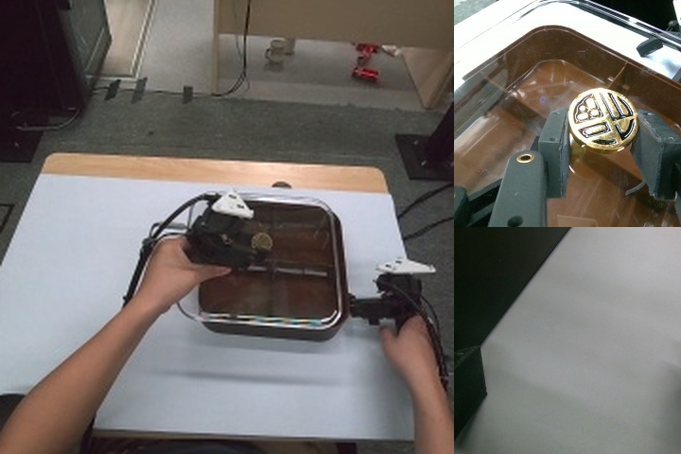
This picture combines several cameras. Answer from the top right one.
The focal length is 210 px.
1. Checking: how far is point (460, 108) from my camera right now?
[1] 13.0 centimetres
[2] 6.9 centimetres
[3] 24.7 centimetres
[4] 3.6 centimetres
3
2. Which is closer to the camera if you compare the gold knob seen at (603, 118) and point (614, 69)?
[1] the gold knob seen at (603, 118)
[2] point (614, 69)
1
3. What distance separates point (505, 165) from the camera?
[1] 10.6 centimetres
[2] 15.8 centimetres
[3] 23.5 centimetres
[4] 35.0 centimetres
3
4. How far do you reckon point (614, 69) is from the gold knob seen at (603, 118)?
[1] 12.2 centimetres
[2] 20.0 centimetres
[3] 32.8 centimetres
2
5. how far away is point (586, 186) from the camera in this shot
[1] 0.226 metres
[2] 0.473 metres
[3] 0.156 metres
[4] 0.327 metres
1
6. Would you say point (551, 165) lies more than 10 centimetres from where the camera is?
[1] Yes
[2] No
2
